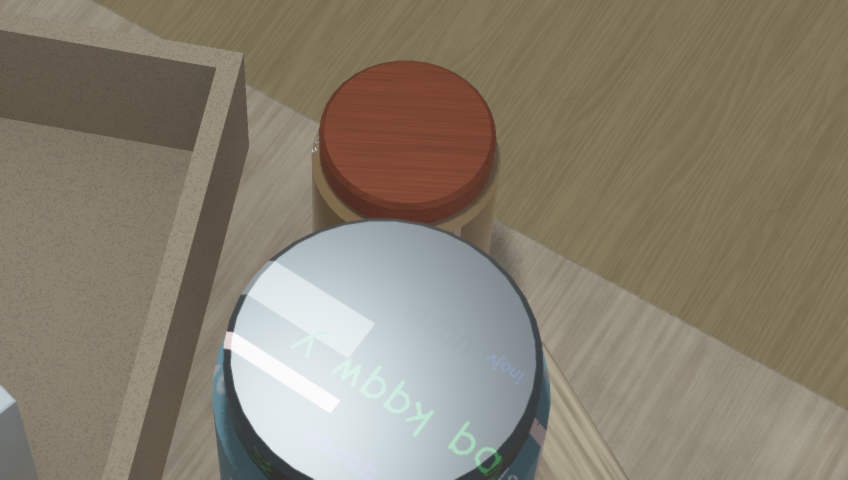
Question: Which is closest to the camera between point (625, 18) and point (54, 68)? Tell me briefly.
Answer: Between point (54, 68) and point (625, 18), the nearer to the camera turns out to be point (54, 68).

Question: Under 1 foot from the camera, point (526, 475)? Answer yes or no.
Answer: No.

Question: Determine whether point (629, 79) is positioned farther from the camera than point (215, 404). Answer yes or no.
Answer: Yes.

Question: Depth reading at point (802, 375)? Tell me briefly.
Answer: The distance between the lens and point (802, 375) is 5.4 feet.

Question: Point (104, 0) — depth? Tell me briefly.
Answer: The range from the camera to point (104, 0) is 5.9 feet.

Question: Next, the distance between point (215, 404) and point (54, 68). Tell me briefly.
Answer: Point (215, 404) and point (54, 68) sit about 1.4 feet from each other.

